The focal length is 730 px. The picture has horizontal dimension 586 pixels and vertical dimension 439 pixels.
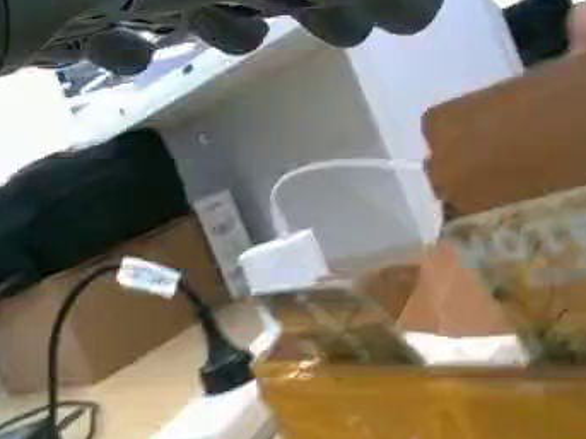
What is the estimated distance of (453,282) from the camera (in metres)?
0.365

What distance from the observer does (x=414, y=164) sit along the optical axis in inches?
22.46

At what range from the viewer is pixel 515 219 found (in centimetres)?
18.4

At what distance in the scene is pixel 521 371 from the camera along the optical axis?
0.217m

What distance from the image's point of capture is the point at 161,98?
738 millimetres

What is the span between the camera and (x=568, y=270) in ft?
0.614

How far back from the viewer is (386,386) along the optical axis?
0.254m

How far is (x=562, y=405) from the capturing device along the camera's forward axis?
8.13 inches
